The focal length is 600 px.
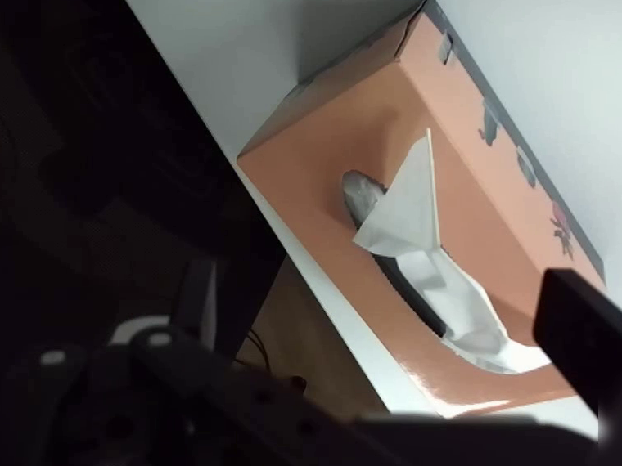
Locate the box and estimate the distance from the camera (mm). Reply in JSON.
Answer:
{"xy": [304, 167], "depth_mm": 337}

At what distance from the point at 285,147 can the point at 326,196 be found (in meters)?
0.037

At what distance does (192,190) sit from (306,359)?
1.216 metres

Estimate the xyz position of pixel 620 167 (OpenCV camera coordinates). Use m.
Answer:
(0.204, -0.044, 0.413)

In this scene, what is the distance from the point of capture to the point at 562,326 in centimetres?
15.2

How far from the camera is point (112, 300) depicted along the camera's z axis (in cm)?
57.8

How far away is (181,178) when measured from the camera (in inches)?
24.70

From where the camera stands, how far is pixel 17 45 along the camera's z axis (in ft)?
1.698

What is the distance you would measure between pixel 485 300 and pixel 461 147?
0.087 meters

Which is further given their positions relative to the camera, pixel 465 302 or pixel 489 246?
pixel 489 246

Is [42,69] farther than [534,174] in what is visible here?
Yes

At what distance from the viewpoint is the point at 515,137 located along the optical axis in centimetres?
39.8

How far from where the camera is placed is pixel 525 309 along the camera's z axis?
34.7 centimetres

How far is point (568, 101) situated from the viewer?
0.398 meters

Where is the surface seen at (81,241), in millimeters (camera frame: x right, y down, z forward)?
(-222, 8, 565)

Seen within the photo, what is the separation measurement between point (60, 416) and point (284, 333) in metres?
1.669

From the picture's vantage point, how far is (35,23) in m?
0.530

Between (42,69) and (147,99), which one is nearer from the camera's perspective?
(42,69)
